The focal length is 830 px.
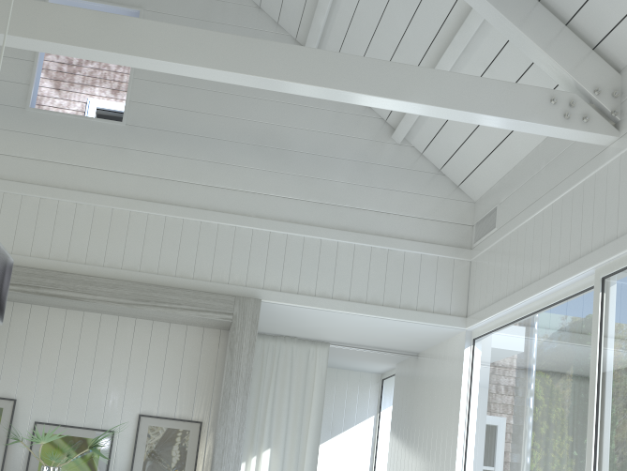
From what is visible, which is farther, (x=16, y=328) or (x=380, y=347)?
(x=380, y=347)

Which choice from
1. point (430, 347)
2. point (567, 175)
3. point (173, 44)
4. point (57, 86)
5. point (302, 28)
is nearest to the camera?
point (173, 44)

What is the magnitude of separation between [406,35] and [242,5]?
5.72 feet

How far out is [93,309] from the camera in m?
6.31

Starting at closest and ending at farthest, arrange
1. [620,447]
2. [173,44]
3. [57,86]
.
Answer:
[620,447]
[173,44]
[57,86]

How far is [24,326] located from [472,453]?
358 cm

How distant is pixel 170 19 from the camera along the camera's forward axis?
270 inches

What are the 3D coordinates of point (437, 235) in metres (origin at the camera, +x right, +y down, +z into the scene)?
(0.99, 0.00, 6.71)

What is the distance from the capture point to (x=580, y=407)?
180 inches

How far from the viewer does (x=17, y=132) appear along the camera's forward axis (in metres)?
6.40

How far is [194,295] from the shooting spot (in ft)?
20.3

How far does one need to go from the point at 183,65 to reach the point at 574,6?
2.09m

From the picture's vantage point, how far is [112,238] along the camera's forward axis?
6294 millimetres

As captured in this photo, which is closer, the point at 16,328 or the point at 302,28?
the point at 16,328

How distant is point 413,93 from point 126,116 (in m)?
2.93

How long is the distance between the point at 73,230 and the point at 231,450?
2049mm

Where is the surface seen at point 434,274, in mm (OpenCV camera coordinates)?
(963, 315, 6622)

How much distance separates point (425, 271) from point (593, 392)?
7.94ft

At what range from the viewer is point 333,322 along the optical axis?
6804mm

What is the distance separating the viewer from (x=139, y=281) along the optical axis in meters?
6.22

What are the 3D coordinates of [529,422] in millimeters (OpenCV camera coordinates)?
(1377, 1188, 5195)

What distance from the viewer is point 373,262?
6.57m

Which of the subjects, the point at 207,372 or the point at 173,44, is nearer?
the point at 173,44
